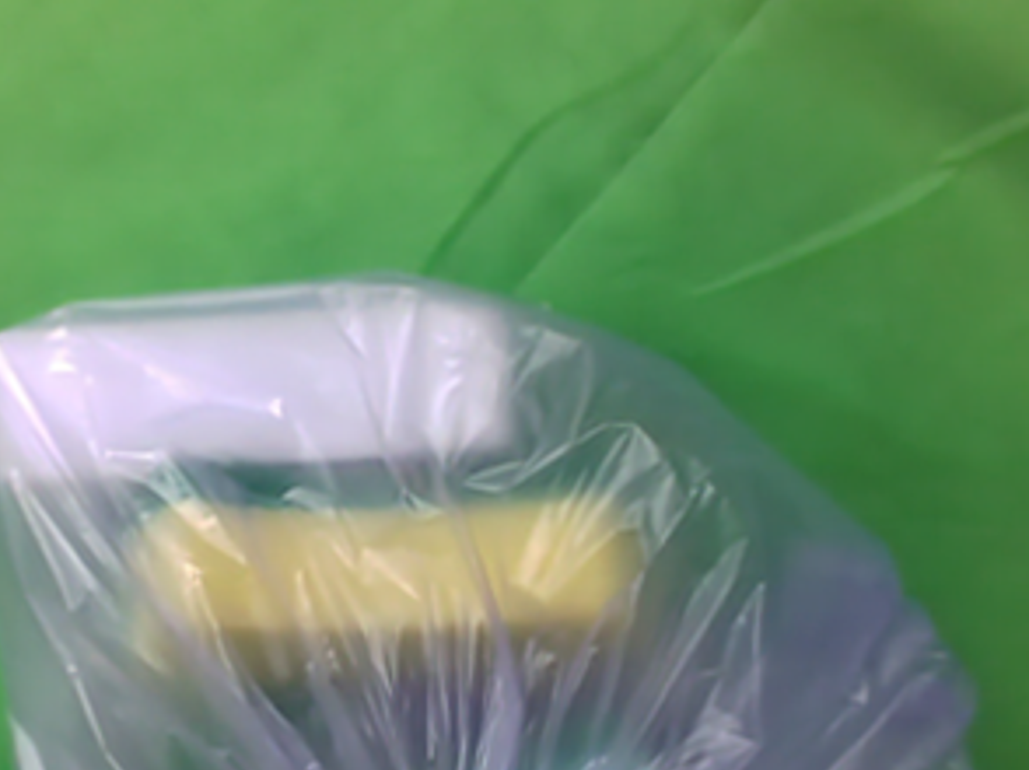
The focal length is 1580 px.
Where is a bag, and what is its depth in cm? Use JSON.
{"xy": [491, 694], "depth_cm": 26.9}
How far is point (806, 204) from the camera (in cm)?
37.6
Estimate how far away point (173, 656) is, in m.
0.27
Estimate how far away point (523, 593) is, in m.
0.27
